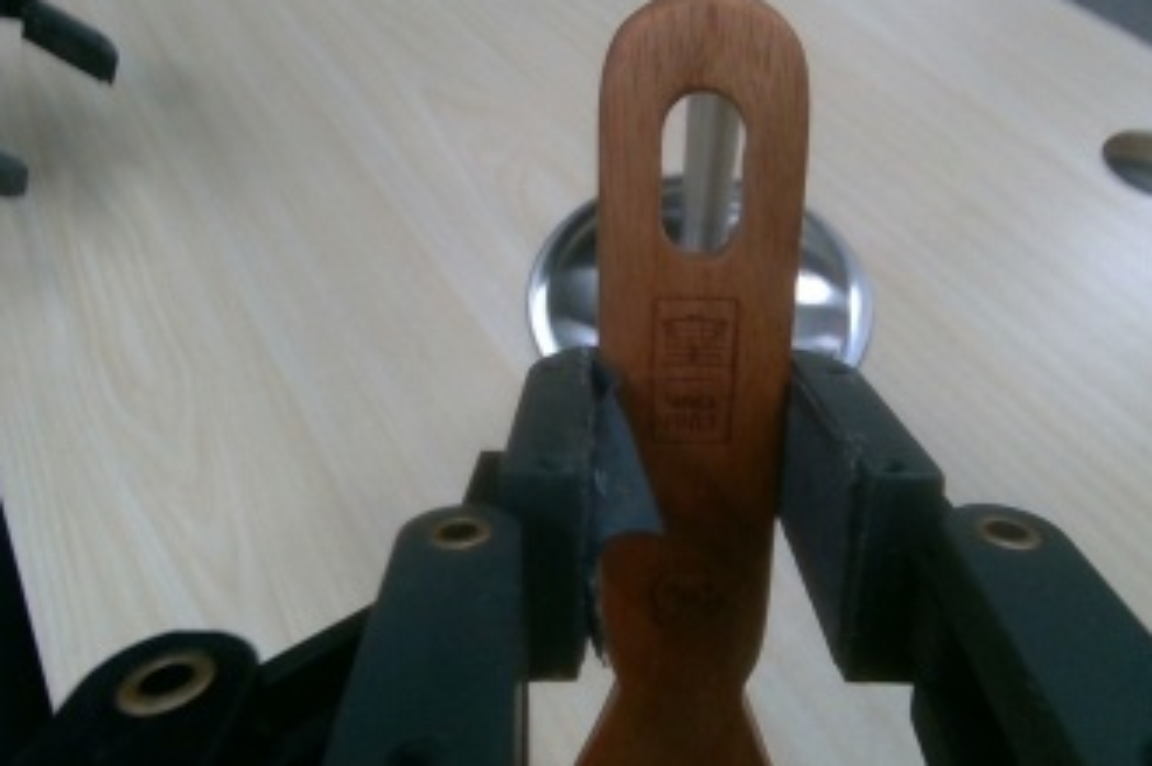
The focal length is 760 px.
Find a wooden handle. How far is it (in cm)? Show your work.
Position in the image: (695, 306)
Endpoints: (623, 380), (787, 385)
Size in the image = sqrt((787 - 623)^2 + (385 - 380)^2) = 164 px
Real size: about 2.0 cm
Distance from the camera = focal length * real size / size in the image = 760 * 2.0 / 164 = 9.3 cm
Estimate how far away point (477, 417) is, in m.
0.303
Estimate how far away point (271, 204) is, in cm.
36.9
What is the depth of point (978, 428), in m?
0.295
